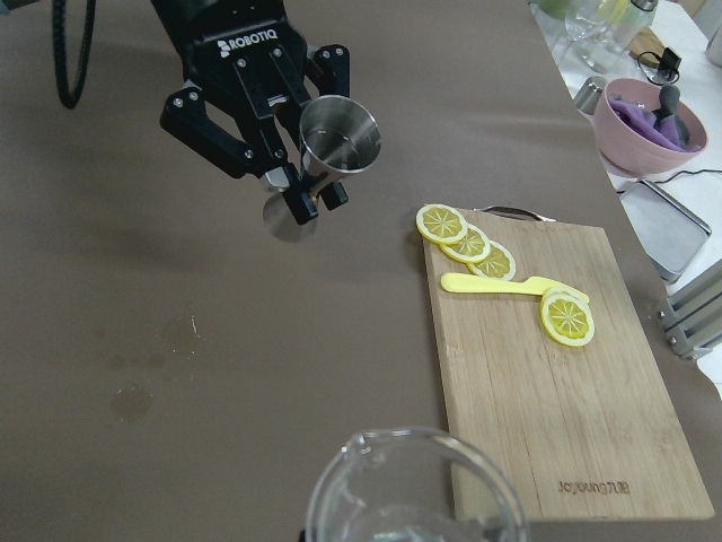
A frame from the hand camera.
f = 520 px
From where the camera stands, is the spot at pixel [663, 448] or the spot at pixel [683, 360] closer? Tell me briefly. Closer: the spot at pixel [663, 448]
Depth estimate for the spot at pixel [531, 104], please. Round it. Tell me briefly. 32 inches or so.
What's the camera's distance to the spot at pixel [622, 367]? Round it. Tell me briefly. The spot at pixel [622, 367] sits about 21 inches away.
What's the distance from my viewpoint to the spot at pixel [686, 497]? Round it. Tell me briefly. 18 inches, roughly.
